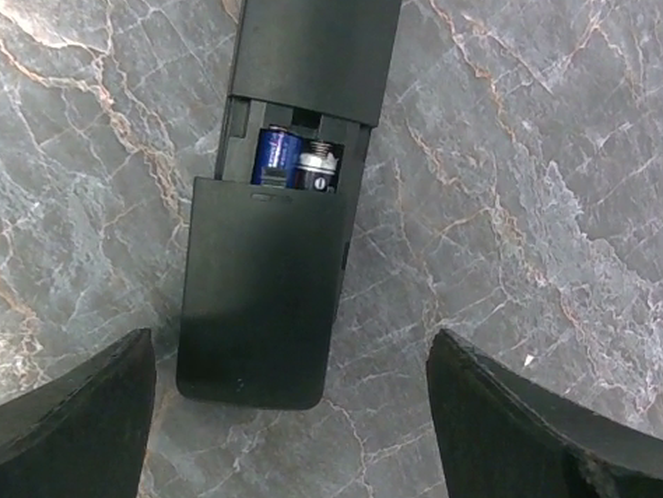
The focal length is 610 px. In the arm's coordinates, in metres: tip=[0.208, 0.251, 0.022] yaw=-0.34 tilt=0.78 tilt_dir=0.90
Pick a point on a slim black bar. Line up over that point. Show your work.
Slim black bar: at (297, 144)
Spot straight below the gripper: (290, 338)
Offset right in the picture ≈ 0.003 m
Offset up in the picture ≈ 0.048 m
Picture right, in the arm's axes = (cos(yaw), sin(yaw)) = (cos(-0.34), sin(-0.34)) = (0.943, -0.333)
Picture up, in the arm's axes = (-sin(yaw), cos(yaw)) = (0.333, 0.943)
Move = offset right · picture right + offset up · picture up = 0.003 · (0.943, -0.333) + 0.048 · (0.333, 0.943) = (0.019, 0.044) m
Target = tip + move = (0.208, 0.251) + (0.019, 0.044) = (0.227, 0.295) m
Length of the move = √(0.019² + 0.044²) = 0.048 m
Lined up before the move (within 0.02 m)? 0.048 ≥ 0.02, so no
